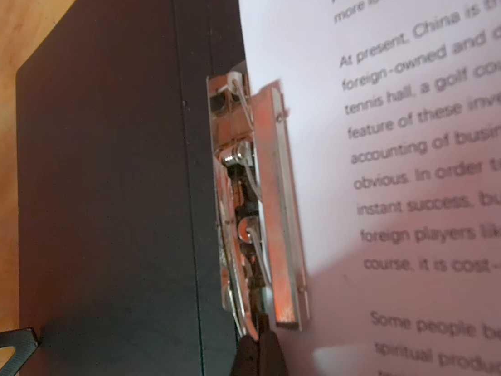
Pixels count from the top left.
Query: Advising a photographer using on-camera flash on two matching objects: which risks being underexposed, the metal spine clip or the printed page?
Result: the metal spine clip
Query: After applying np.flipud to the image, which would appear lower, the printed page or the metal spine clip?
Result: the printed page
Query: If the printed page were knocked straight sideways toward the closer of the photo's left and right edges, which edge would it head for, right or left?
Result: right
Query: If this photo were flipped left-to-right, would the printed page appear to the right or left of the metal spine clip?
Result: left
